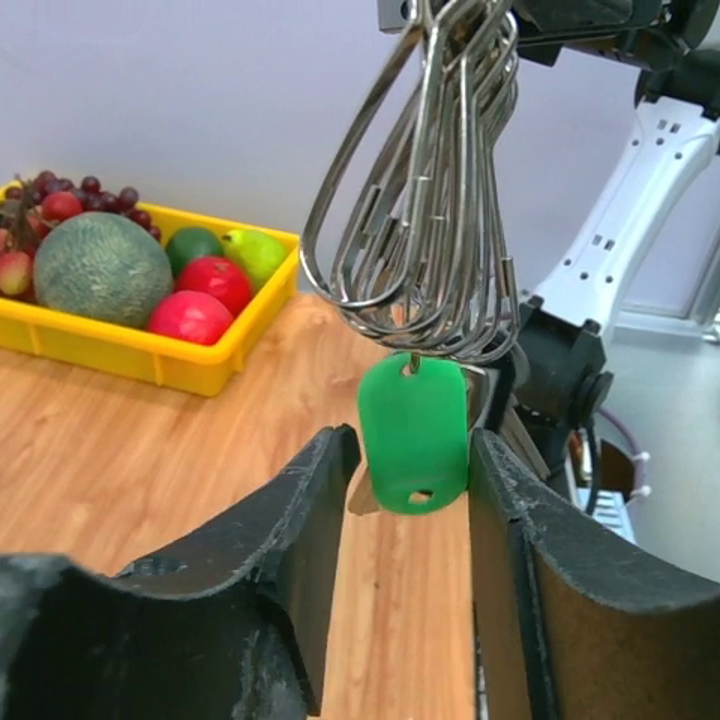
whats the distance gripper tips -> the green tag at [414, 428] 0.7 cm
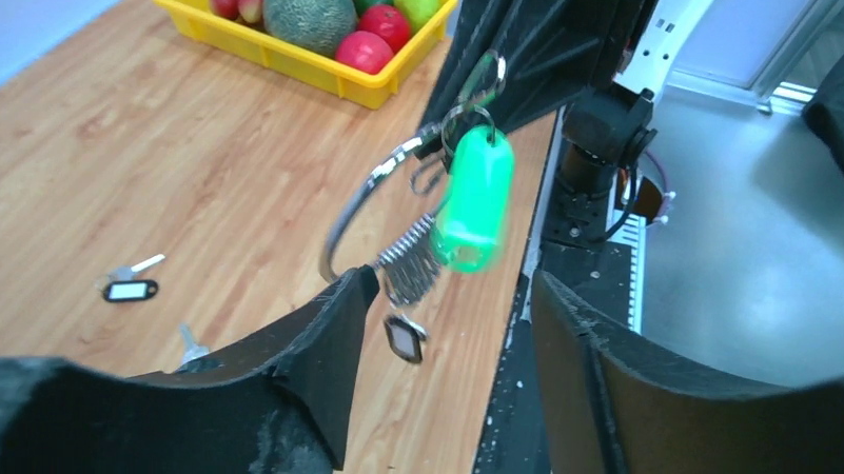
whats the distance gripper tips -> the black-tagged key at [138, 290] 42.4 cm
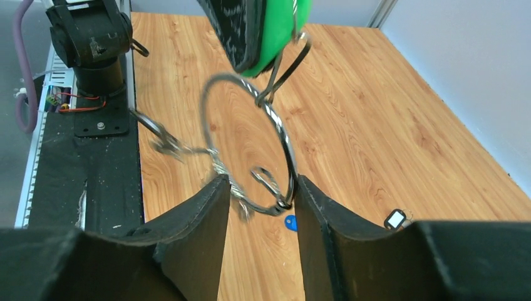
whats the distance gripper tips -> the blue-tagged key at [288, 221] 24.9 cm
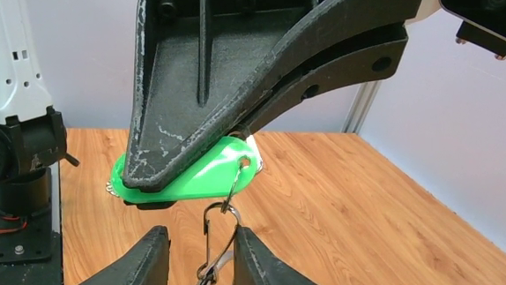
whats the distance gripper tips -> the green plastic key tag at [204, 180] 3.8 cm
